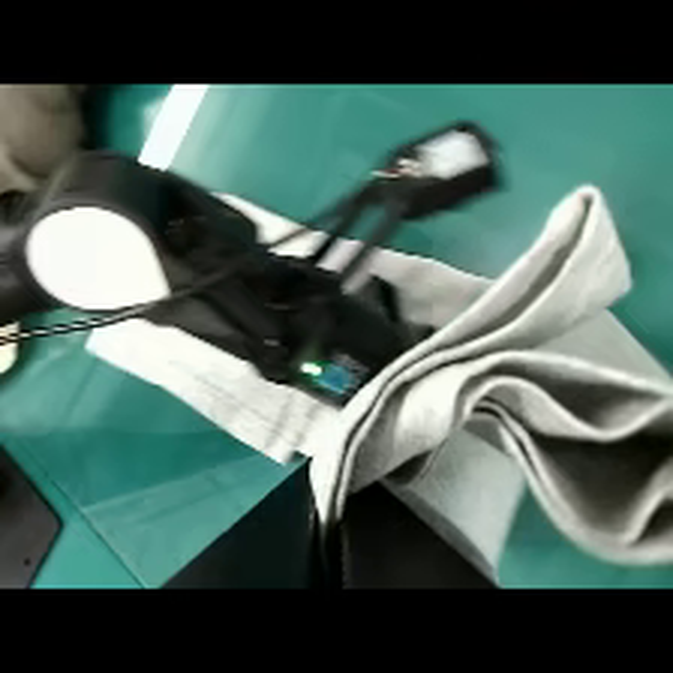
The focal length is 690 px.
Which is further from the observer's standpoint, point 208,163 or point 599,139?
point 208,163

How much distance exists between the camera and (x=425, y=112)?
449 millimetres

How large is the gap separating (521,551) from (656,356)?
132 mm

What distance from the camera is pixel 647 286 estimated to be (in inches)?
14.70

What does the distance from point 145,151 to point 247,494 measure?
0.30 m

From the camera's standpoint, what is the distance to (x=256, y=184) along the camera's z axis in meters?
0.52

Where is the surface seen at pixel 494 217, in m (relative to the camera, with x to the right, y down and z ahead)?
(0.123, -0.095, 0.420)

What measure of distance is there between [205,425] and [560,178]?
29.6 centimetres

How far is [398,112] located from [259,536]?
0.40 m

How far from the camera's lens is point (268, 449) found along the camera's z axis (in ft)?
1.60

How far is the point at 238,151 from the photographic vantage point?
531 millimetres

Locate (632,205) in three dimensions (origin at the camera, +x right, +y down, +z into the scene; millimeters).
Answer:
(186, -92, 379)

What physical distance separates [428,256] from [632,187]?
0.394 ft

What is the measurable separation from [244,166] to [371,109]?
0.11 metres

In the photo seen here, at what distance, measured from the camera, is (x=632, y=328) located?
37.6 cm

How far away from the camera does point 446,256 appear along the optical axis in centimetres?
43.5

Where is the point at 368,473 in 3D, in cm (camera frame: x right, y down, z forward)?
(1.4, 1.9, 13.0)

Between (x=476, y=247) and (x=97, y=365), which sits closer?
(x=476, y=247)

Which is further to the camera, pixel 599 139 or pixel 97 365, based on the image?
pixel 97 365

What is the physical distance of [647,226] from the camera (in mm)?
375

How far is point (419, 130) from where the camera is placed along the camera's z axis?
45.1 cm
